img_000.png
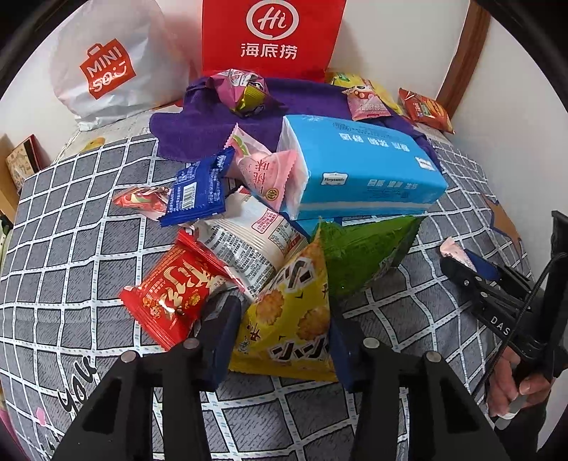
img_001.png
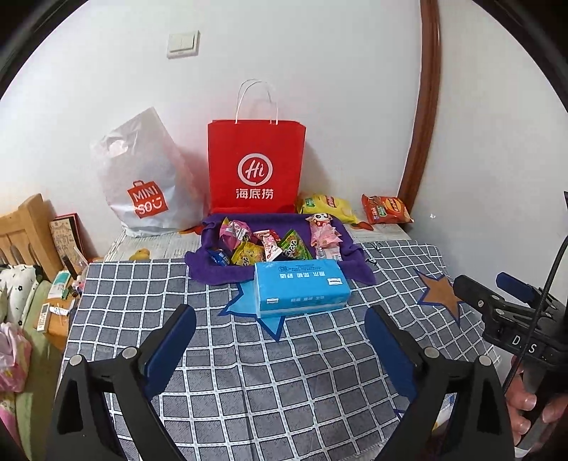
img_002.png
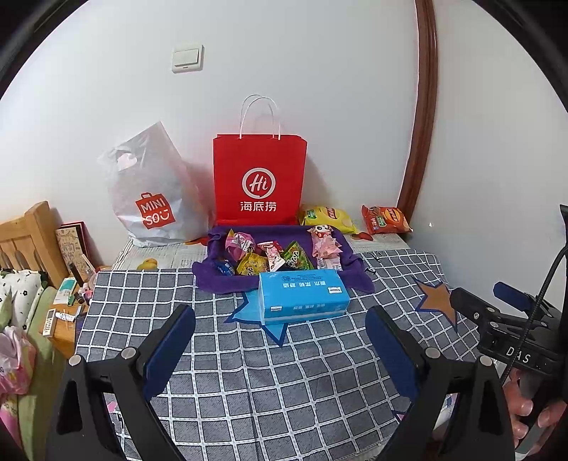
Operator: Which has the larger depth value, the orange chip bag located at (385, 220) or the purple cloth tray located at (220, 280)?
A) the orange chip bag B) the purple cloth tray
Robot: A)
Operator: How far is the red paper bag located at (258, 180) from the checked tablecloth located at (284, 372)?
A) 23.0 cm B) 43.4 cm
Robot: B)
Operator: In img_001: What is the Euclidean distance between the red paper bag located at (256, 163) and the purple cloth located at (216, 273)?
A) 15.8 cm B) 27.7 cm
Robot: B)
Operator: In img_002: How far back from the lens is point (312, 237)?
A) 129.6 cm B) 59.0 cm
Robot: B)
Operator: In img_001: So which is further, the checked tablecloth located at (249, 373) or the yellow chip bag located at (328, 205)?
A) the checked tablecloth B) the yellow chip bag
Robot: B)
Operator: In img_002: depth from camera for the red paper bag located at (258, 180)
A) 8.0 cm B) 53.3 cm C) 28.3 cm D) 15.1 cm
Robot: B)
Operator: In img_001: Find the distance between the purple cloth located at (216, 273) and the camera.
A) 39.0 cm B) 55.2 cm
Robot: A)
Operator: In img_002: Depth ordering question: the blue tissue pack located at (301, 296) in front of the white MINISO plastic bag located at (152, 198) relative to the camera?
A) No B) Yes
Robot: B)
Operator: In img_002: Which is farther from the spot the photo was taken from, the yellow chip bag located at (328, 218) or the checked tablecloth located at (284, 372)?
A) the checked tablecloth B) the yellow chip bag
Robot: B)
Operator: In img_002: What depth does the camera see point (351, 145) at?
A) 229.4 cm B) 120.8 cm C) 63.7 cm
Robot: C)
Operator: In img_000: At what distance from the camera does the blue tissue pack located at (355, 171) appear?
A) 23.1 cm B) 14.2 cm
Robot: B)
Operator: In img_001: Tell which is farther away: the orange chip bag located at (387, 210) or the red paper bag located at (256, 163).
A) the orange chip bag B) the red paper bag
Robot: A)
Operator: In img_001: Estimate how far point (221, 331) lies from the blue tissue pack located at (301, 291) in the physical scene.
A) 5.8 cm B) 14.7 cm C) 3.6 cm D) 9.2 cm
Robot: B)
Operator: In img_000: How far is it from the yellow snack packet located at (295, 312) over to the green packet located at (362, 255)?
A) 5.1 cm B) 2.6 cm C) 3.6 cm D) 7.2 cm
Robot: A)
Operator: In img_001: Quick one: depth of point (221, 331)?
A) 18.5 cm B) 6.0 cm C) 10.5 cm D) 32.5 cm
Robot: D)
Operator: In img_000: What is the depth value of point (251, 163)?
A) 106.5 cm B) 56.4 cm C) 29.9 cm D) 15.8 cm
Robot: D)
